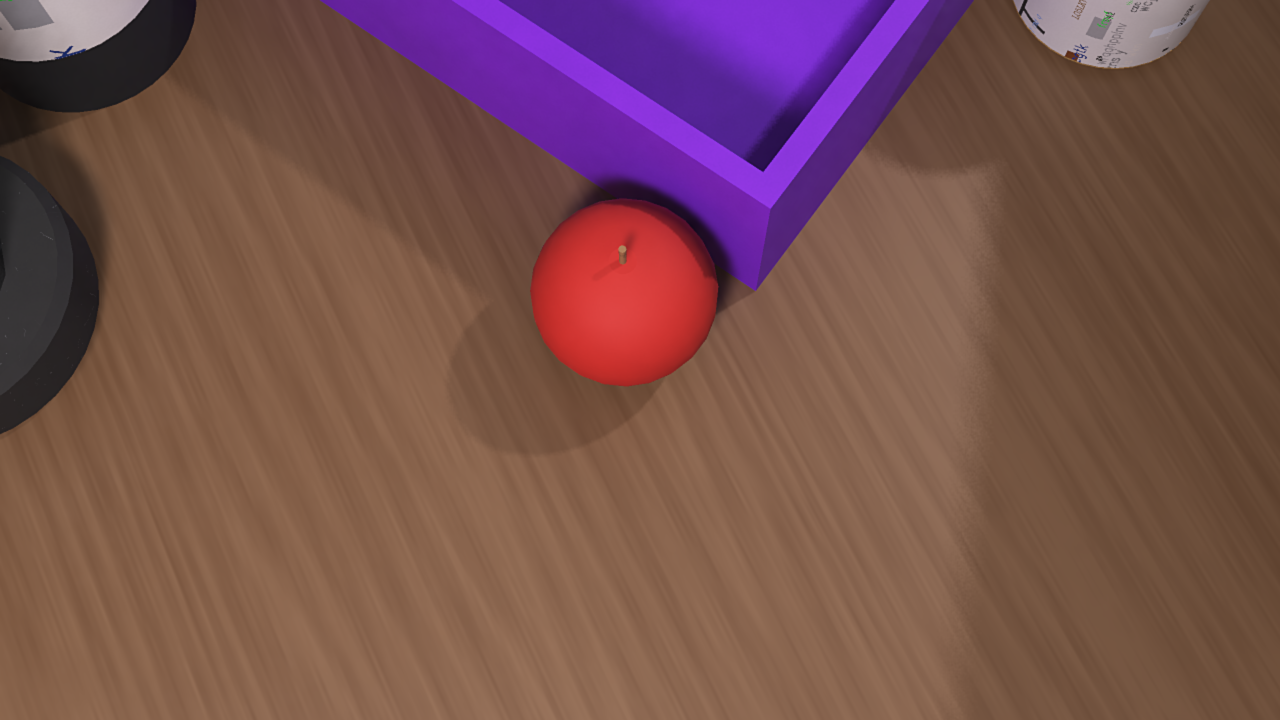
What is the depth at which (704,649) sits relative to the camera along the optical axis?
1.760 ft

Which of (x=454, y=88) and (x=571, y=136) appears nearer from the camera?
(x=571, y=136)

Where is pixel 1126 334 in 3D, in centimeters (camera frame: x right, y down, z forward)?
(17.6, -0.9, 57.0)

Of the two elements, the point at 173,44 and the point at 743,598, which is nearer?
the point at 743,598

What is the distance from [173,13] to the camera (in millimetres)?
591

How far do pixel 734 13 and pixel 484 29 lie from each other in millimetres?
119

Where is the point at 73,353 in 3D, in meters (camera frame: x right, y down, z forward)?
(-0.200, -0.002, 0.558)

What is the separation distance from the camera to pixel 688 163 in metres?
0.52

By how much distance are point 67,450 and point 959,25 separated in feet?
1.21

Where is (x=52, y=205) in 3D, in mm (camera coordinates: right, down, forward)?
(-206, -54, 554)

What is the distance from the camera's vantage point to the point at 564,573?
54.5cm

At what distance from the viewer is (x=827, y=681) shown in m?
0.53

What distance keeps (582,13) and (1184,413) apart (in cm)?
26.9

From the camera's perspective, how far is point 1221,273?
57.7 cm

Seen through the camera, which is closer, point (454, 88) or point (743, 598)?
point (743, 598)

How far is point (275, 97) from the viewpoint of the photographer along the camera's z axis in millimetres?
602

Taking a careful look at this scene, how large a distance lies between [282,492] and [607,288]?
0.14m

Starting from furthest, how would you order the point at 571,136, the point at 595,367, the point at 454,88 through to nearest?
the point at 454,88, the point at 571,136, the point at 595,367

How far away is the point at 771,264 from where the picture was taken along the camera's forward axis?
22.50 inches

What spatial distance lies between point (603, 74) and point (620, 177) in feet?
0.18

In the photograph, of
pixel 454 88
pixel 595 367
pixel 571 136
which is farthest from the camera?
pixel 454 88

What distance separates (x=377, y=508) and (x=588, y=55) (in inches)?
7.49

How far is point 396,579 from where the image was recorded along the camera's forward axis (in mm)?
544
